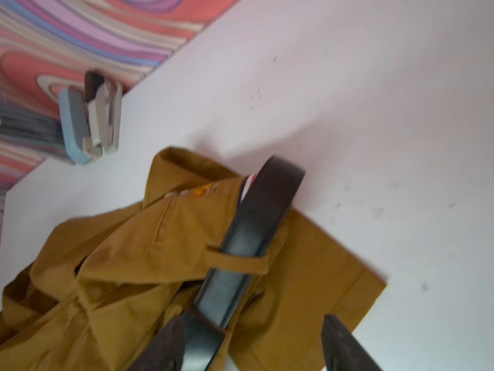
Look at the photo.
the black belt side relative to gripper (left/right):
Left.
